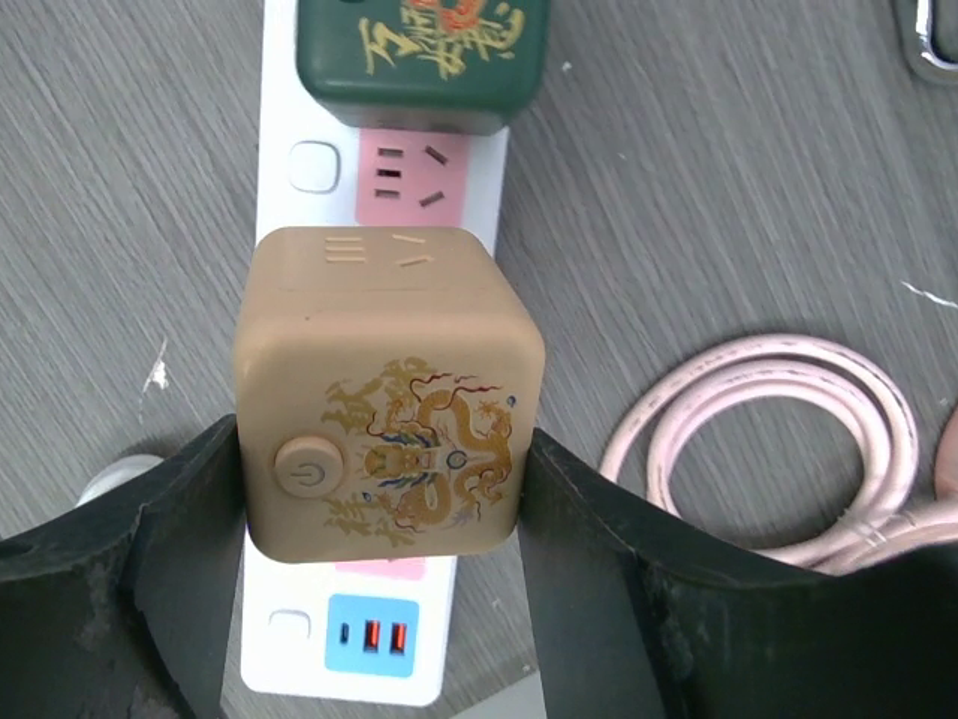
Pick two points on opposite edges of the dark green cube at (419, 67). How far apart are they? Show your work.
Actual span ≈ 5.4 cm
Endpoints: (298, 67), (542, 67)
Span in the image = 542 - 298 = 244 px
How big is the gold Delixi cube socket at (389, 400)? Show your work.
Actual span ≈ 7.2 cm
Endpoints: (389, 228), (389, 557)
Span in the image = 557 - 228 = 329 px
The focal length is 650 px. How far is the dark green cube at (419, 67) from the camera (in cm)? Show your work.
Distance from the camera = focal length × actual span / span in the image = 650 × 5.4 / 244 = 14.4 cm
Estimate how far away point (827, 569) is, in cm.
24.1
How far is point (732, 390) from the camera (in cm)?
24.1
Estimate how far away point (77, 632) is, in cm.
6.6
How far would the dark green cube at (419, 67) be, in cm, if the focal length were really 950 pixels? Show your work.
Distance from the camera = focal length × actual span / span in the image = 950 × 5.4 / 244 = 21.0 cm
